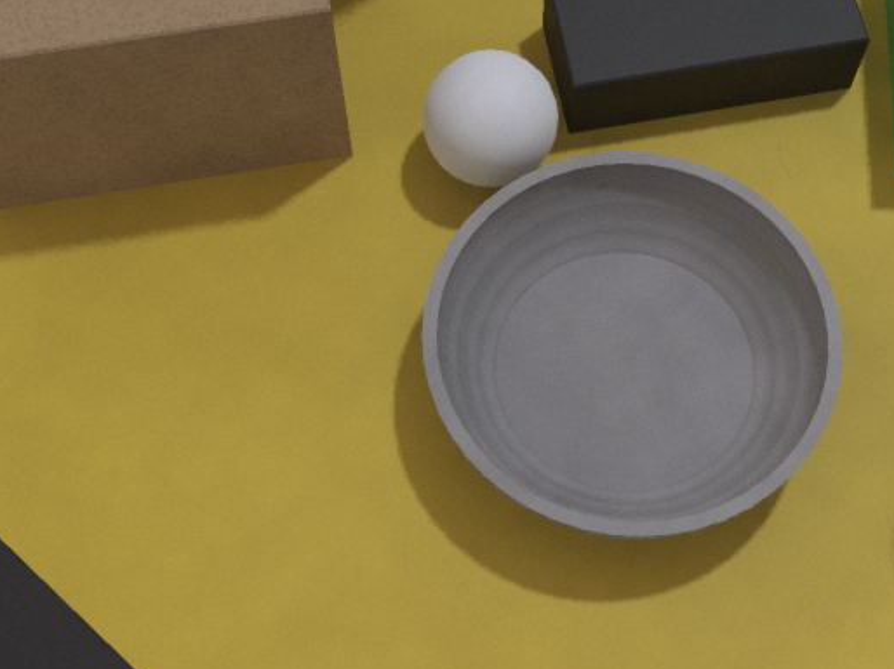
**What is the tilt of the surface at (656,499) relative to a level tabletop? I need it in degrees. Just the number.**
41

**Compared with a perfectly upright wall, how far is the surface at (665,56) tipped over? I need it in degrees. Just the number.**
90

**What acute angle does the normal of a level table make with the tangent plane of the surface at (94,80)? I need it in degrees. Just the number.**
0

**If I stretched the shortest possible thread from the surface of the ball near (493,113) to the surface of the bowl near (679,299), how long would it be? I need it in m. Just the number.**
0.007

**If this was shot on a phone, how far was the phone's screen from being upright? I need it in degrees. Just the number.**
66

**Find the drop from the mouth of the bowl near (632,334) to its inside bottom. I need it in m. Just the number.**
0.026

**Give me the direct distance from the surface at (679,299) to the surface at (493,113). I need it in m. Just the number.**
0.082

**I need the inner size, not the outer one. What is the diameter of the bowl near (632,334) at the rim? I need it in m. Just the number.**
0.114

